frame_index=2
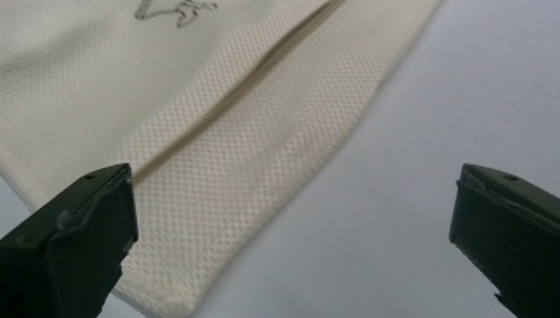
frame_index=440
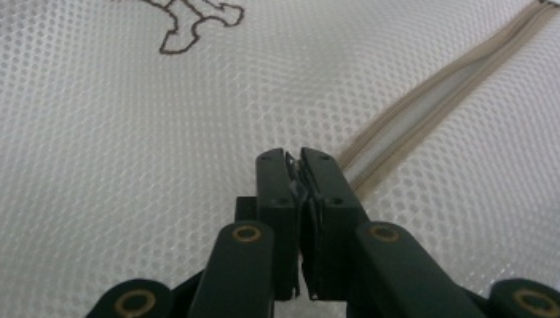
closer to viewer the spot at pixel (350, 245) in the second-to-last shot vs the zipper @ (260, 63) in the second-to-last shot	spot at pixel (350, 245) in the second-to-last shot
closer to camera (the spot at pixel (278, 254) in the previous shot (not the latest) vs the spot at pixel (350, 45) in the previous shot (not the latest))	spot at pixel (278, 254) in the previous shot (not the latest)
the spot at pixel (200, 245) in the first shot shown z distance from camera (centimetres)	17
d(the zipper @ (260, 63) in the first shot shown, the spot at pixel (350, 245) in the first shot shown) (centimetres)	14
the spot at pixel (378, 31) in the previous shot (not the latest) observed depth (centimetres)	26
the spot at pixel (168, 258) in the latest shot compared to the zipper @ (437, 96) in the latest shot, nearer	spot at pixel (168, 258) in the latest shot
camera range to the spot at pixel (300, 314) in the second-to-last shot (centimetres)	16
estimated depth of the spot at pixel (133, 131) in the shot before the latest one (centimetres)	21
